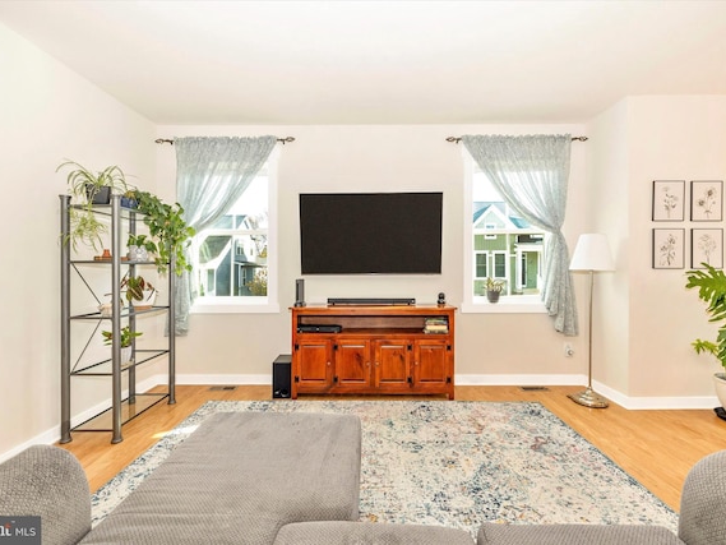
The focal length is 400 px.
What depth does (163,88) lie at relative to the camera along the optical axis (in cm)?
333

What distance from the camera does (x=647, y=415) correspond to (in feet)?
10.9

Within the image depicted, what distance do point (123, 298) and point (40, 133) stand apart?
1334 millimetres

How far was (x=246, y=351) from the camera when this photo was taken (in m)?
4.21

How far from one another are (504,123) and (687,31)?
1692 mm

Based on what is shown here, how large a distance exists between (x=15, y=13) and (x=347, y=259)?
2.91 meters

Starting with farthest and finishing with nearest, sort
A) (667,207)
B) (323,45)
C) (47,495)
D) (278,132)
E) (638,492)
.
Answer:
(278,132), (667,207), (323,45), (638,492), (47,495)

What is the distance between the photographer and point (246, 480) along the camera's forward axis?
143 cm

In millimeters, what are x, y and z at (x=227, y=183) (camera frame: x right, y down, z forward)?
(-1408, -929, 4157)

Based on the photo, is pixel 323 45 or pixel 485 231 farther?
pixel 485 231

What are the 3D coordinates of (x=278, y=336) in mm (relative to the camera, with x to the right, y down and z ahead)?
(-888, 672, 4210)

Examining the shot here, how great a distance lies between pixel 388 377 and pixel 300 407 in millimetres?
838

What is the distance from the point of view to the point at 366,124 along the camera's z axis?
414 cm

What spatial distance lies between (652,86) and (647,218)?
1.09 meters

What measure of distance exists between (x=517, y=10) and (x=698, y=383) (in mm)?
3445

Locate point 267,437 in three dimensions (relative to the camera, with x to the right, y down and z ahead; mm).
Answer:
(-433, 745, 1808)

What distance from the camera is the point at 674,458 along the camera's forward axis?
8.44 ft

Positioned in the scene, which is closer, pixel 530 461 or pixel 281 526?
pixel 281 526

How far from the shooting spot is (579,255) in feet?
11.6

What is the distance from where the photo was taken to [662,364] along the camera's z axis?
138 inches

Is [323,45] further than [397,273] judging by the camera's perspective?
No

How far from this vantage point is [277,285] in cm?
421

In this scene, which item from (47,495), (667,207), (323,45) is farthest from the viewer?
(667,207)
